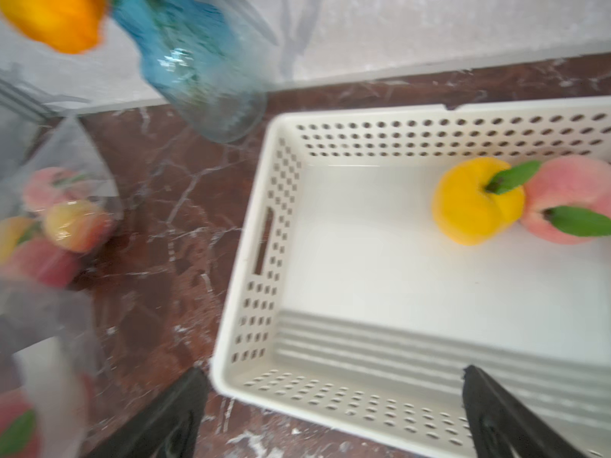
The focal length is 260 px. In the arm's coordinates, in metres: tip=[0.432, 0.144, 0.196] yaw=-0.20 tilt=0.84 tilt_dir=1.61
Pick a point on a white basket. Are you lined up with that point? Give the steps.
White basket: pixel (450, 134)
Going straight down, the gripper lands at: (378, 347)
Gap right in the image ≈ 0.085 m
Gap up in the image ≈ 0.188 m
Image right, in the arm's axes = (cos(yaw), sin(yaw)) = (cos(-0.20), sin(-0.20)) = (0.980, -0.199)
Image up, in the arm's axes = (-sin(yaw), cos(yaw)) = (0.199, 0.980)
Move = gap right × image right + gap up × image up = 0.085 × (0.980, -0.199) + 0.188 × (0.199, 0.980) = (0.121, 0.167) m
Target = tip + move = (0.432, 0.144) + (0.121, 0.167) = (0.553, 0.311) m
Distance to move = √(0.121² + 0.167²) = 0.206 m
Lined up (within 0.02 m)? 0.206 ≥ 0.02, so no
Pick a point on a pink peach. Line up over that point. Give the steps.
Pink peach: pixel (576, 194)
Going straight down, the gripper lands at: (378, 347)
Gap right in the image ≈ 0.165 m
Gap up in the image ≈ 0.111 m
Image right, in the arm's axes = (cos(yaw), sin(yaw)) = (cos(-0.20), sin(-0.20)) = (0.980, -0.199)
Image up, in the arm's axes = (-sin(yaw), cos(yaw)) = (0.199, 0.980)
Move = gap right × image right + gap up × image up = 0.165 × (0.980, -0.199) + 0.111 × (0.199, 0.980) = (0.184, 0.076) m
Target = tip + move = (0.432, 0.144) + (0.184, 0.076) = (0.616, 0.220) m
Distance to move = √(0.184² + 0.076²) = 0.199 m
Lined up before the move (within 0.02 m)? 0.199 ≥ 0.02, so no
